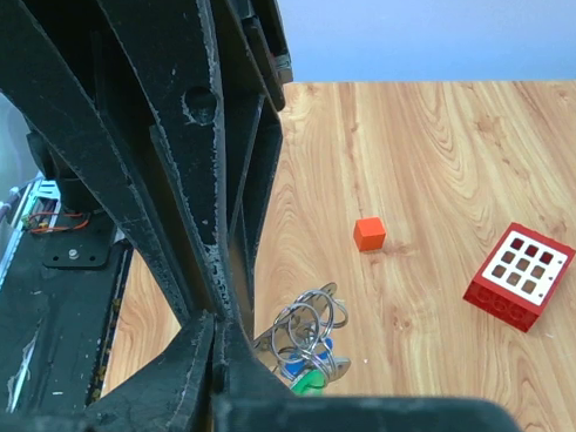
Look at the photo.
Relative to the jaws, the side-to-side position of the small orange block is 14 centimetres right.
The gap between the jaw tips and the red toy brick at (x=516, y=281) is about 41 centimetres.
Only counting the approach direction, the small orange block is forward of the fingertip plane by 28 centimetres.
